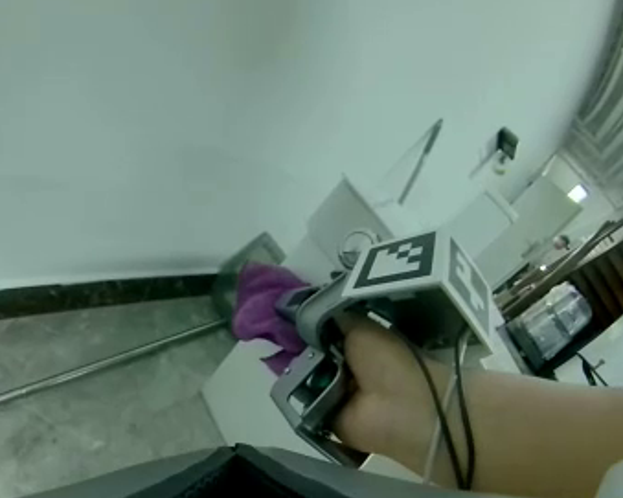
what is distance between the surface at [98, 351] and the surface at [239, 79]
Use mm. Approximately 558 millimeters.
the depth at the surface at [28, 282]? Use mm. Somewhere near 323 millimeters.
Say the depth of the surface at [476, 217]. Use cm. 86.6 centimeters.
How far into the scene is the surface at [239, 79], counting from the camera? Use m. 0.392 meters from the camera.
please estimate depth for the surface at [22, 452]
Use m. Roughly 0.195 meters.
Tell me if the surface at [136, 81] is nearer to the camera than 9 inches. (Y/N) N
